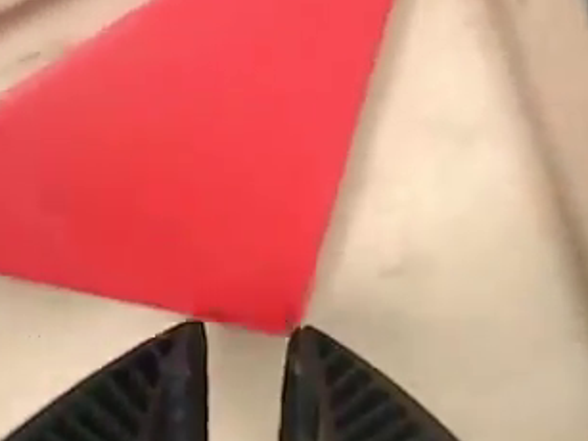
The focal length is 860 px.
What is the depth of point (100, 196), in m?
0.117
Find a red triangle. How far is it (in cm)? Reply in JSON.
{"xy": [161, 179], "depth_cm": 11.7}
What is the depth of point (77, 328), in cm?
13.1
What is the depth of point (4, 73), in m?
0.116
